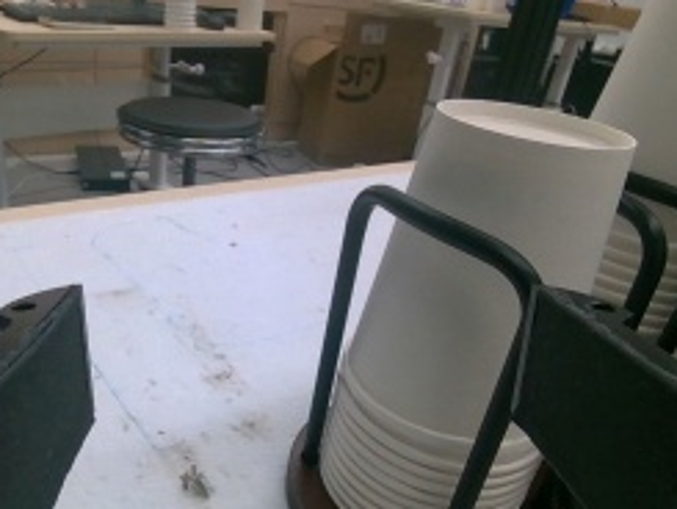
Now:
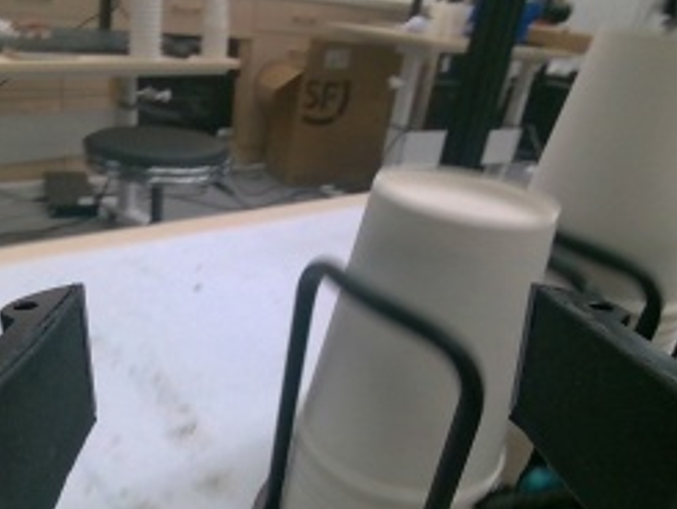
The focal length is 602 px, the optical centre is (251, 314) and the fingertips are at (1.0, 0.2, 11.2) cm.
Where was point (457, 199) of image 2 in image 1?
[524, 128]
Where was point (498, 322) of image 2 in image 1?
[568, 251]
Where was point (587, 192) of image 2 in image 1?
[651, 132]
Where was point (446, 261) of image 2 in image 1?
[514, 186]
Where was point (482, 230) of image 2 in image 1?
[554, 155]
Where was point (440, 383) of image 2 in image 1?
[502, 315]
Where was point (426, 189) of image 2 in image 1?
[490, 118]
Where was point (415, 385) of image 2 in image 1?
[474, 321]
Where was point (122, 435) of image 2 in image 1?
[159, 379]
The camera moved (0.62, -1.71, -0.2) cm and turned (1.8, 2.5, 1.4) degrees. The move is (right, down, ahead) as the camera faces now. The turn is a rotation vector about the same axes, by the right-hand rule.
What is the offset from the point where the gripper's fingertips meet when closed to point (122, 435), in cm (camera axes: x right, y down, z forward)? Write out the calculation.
Same point in image 1: (159, 379)
Lens distortion: small
With the camera's turn undone = (159, 379) rotated by (-1.8, -2.5, -1.4) degrees = (133, 401)
Shift in y = 401 - 435 = -34 px
Pixels from centre = 401 - 314 = 87 px
Depth = (focal length * move down - pixels from centre * move ahead) / shift = (602 * (-1.71) - 87 * (-0.2)) / (-34) = (-1029.42 - (-17.4)) / (-34) = -1012.02 / (-34) = 29.8 cm
Right of the camera = (x - centre x) * depth / focal length = (122 - 251) * 29.8 / 602 = -6.4 cm
Down from the camera = (y - centre y) * depth / focal length = (435 - 314) * 29.8 / 602 = 6.0 cm
Offset = (right, down, depth) - fingertips = (-6.4, 6.0, 29.8) - (1.0, 0.2, 11.2) = (-7.4, 5.8, 18.6) cm
Would closing now pinch that exact spot? no
